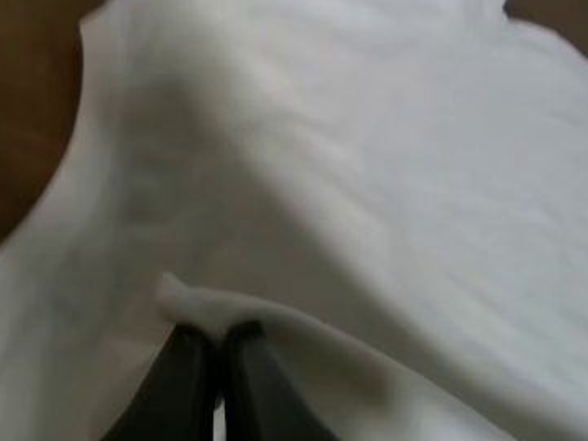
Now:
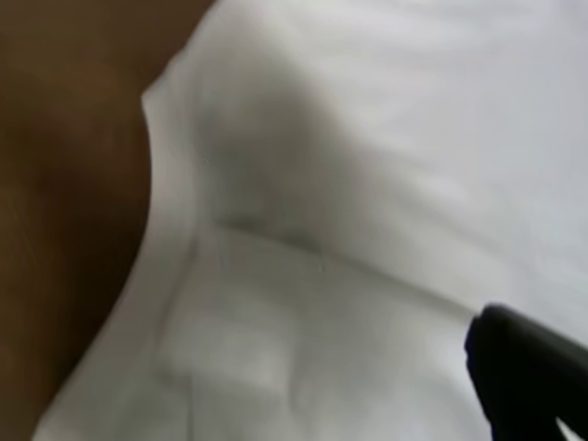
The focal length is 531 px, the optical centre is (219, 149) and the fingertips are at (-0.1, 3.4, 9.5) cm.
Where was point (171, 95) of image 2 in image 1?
[110, 24]
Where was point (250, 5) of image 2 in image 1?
out of view
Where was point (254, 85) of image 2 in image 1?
[187, 32]
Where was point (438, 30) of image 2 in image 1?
[359, 14]
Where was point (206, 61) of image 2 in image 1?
[147, 0]
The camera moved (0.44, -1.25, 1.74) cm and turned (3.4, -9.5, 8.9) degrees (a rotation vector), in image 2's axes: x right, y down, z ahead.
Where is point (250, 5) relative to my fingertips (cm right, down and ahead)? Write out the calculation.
In image 1: out of view, so can't triangulate
Estimated depth: about 27.9 cm
Right of the camera = (x - centre x) * depth / focal length = (250 - 219) * 27.9 / 531 = 1.6 cm
Down from the camera = (y - centre y) * depth / focal length = (5 - 149) * 27.9 / 531 = -7.6 cm
Offset = (right, down, depth) - fingertips = (1.6, -7.6, 27.9) - (-0.1, 3.4, 9.5) = (1.7, -11.0, 18.4) cm
Between the fingers? no
